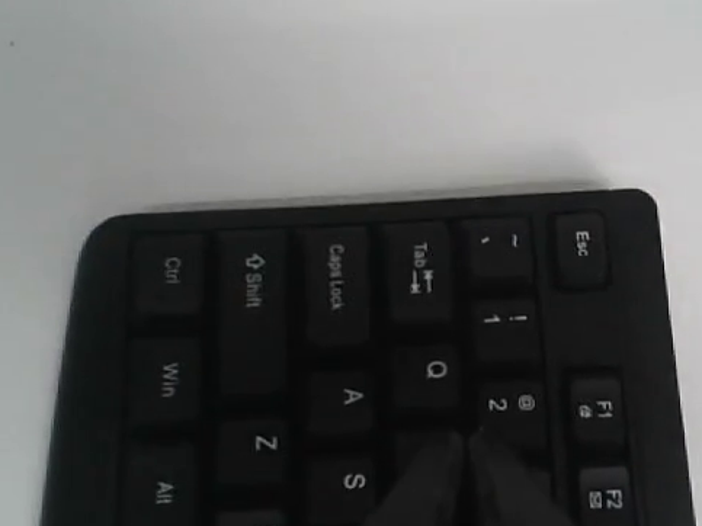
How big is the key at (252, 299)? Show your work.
Real size ≈ 3.8 cm
Edges: (252, 231), (252, 395)
Size in the image = 395 − 231 = 164 px
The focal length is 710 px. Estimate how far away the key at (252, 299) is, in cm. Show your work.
Depth = focal length × real size ÷ size in the image = 710 × 3.8 ÷ 164 = 16.5 cm
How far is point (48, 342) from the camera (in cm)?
17.4
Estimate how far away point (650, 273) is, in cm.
16.4
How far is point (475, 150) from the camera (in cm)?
18.8
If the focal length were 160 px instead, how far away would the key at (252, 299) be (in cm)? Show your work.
Depth = focal length × real size ÷ size in the image = 160 × 3.8 ÷ 164 = 3.7 cm
